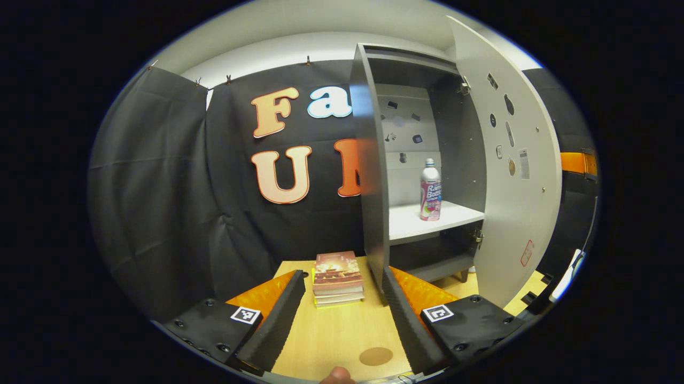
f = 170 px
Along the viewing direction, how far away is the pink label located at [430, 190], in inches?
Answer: approx. 17.8 inches
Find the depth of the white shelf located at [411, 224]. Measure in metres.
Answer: approx. 0.462 metres
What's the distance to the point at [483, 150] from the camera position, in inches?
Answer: approx. 15.7 inches
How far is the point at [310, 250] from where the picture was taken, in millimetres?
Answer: approx. 917 millimetres
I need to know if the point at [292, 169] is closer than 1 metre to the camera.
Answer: yes
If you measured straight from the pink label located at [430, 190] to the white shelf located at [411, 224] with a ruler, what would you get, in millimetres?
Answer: approx. 122 millimetres
